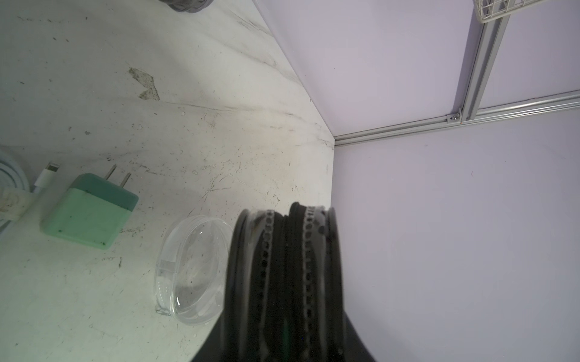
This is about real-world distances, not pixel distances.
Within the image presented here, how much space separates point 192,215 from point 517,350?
0.699 metres

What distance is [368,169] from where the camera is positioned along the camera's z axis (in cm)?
71.5

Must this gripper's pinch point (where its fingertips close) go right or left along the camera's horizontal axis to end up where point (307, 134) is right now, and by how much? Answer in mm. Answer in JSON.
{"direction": "right", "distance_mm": 59}

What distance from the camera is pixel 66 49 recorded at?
0.166 metres

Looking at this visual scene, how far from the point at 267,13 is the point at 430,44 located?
14.19 inches

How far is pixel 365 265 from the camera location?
626 mm

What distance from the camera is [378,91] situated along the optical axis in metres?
0.581

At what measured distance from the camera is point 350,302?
616mm

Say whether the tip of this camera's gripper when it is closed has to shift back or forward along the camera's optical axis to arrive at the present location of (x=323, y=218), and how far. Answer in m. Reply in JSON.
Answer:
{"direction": "back", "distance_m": 0.022}

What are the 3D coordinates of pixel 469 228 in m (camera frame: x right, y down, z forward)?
(0.480, 0.122, 0.531)

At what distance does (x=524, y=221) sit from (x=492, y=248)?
8.9cm

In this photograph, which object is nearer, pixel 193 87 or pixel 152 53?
pixel 152 53

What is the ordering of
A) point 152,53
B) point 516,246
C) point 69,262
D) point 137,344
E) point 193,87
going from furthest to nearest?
point 516,246, point 193,87, point 152,53, point 137,344, point 69,262

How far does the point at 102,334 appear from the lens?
0.569ft

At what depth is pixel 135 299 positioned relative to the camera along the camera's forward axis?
0.643 ft

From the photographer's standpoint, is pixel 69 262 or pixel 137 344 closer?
pixel 69 262

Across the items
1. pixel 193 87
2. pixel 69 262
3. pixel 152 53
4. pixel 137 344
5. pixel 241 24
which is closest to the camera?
pixel 69 262

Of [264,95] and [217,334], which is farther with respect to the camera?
[264,95]

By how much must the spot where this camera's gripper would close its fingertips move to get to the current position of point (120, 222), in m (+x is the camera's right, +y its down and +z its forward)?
(-0.136, -0.017, 0.073)

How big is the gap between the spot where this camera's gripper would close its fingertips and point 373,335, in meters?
0.637

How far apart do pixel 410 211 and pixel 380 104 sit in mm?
318

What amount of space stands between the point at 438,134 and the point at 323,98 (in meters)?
0.376

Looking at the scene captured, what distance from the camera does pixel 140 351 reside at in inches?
7.75

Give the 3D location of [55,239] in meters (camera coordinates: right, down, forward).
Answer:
(-0.175, 0.043, 0.154)

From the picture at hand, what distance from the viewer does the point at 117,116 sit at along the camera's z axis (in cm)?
19.4

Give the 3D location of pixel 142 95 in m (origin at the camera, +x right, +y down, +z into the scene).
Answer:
(-0.149, -0.081, 0.213)

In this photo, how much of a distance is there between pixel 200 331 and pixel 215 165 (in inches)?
7.78
